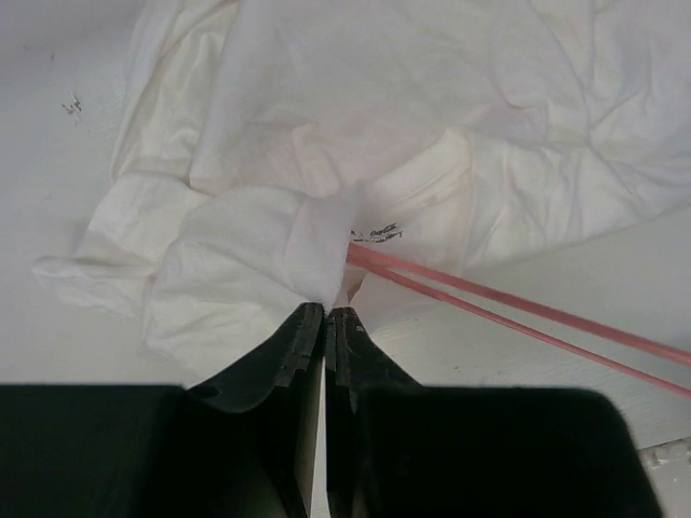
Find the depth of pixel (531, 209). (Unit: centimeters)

Around 28.4 centimeters.

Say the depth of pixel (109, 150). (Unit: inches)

The camera is 12.5 inches from pixel (109, 150).

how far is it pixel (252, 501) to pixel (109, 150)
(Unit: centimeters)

Close to 32.8 centimeters.

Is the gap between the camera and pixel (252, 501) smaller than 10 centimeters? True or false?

true

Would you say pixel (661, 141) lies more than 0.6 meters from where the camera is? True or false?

false

